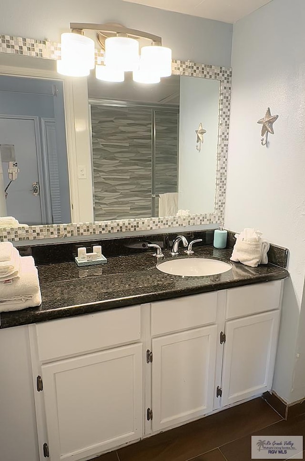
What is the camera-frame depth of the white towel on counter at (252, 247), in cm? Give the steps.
Edges: (233, 247), (269, 247)
True size parallel to the image plane ≈ 19.1 cm
Size in pixels = 269 − 233 = 36 px
Focal length ≈ 320 px
Distance from the camera = focal length × true size ÷ size in pixels = 320 × 19.1 ÷ 36 = 169.8 cm
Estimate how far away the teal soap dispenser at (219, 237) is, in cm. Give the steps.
Edges: (221, 227), (219, 249)
True size parallel to the image plane ≈ 13.8 cm
Size in pixels = √((221 − 219)² + (249 − 227)²) = 22 px
Distance from the camera = focal length × true size ÷ size in pixels = 320 × 13.8 ÷ 22 = 200.7 cm
